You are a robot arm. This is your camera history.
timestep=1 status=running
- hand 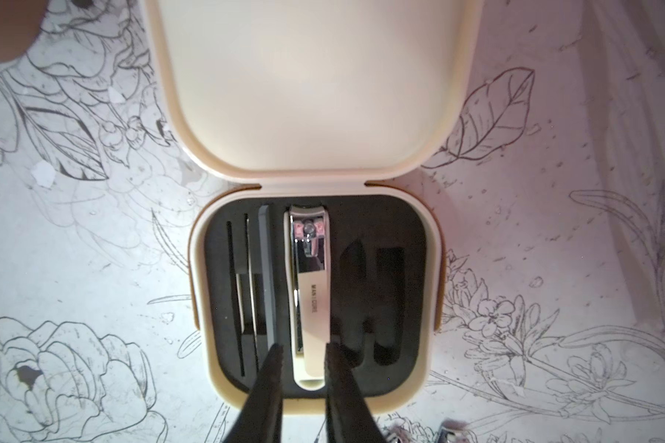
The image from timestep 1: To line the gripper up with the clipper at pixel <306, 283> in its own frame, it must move 15 mm up.
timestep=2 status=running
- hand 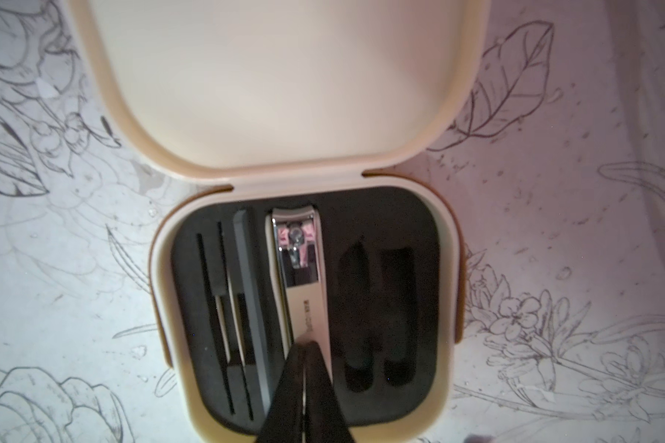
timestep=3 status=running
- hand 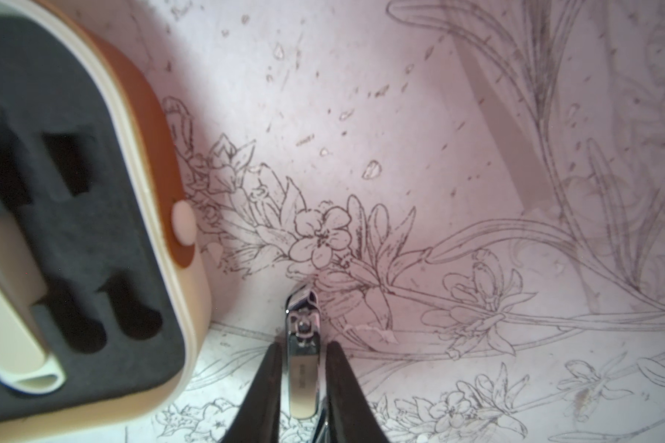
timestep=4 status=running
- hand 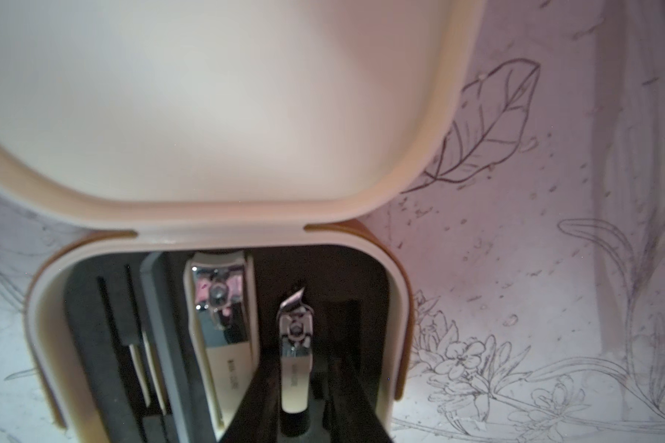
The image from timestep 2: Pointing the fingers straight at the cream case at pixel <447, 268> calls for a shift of 51 mm right and 32 mm up.
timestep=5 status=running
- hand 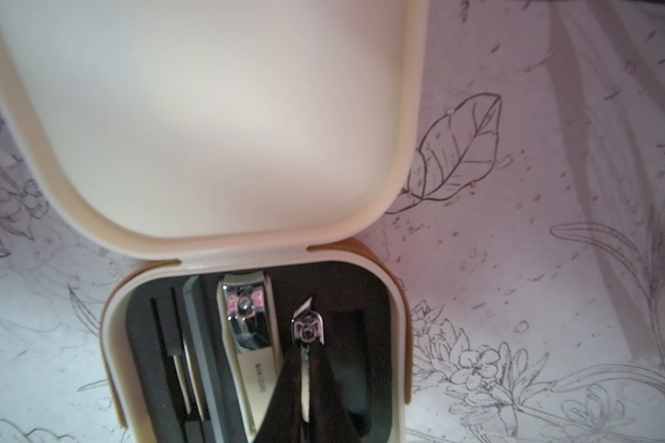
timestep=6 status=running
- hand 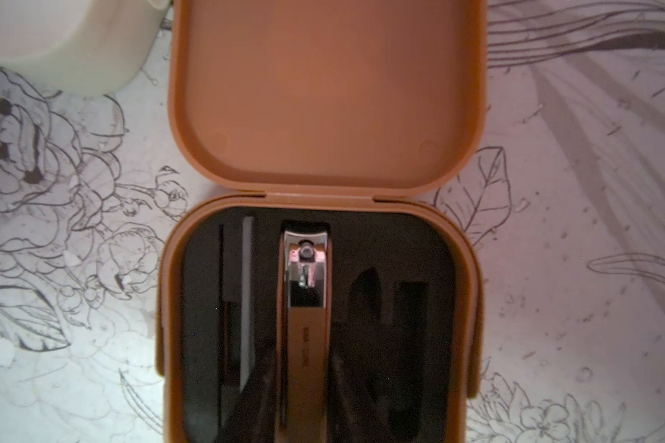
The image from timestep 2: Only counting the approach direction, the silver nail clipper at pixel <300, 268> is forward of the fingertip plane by 7 mm.
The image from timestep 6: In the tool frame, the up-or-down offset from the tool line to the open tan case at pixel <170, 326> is 14 mm up.
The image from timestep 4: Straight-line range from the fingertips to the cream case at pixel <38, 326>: 80 mm.
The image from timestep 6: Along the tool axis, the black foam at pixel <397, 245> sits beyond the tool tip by 13 mm.
